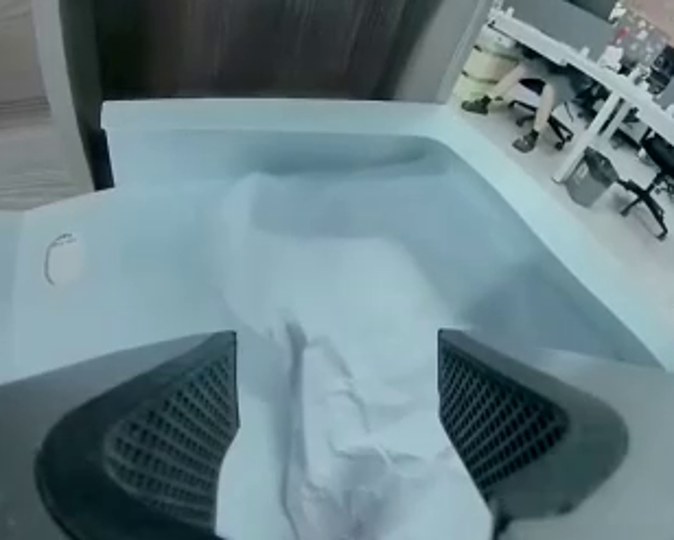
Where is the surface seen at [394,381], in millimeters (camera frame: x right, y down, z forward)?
(27, 53, 157)

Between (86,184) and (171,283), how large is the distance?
80mm

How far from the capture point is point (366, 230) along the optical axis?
198mm

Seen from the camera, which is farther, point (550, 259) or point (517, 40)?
point (517, 40)

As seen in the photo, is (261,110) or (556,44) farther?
(556,44)

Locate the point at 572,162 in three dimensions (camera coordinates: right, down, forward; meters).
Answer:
(1.481, -0.592, 1.721)

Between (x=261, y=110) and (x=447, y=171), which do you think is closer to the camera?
(x=261, y=110)

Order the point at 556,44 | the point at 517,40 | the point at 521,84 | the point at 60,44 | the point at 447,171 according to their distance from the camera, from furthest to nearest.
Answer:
1. the point at 521,84
2. the point at 517,40
3. the point at 556,44
4. the point at 447,171
5. the point at 60,44

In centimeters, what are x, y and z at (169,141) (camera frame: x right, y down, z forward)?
(-8.2, -5.8, 14.1)

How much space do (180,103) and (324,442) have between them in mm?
170

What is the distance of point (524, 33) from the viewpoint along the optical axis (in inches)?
62.40

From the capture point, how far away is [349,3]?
9.63 inches

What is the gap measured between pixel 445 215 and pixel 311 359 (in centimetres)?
12.5

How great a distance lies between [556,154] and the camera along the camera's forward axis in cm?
211.0

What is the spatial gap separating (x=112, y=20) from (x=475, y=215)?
0.30 metres

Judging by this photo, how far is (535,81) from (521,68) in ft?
0.49

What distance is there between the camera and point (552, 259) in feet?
0.50

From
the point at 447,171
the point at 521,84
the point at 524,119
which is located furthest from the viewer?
the point at 524,119

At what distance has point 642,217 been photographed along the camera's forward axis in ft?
6.28

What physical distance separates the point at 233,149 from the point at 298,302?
0.09m

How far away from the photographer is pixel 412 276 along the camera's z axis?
0.622 ft

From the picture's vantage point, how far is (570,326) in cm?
16.2

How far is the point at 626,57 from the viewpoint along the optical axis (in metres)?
1.27
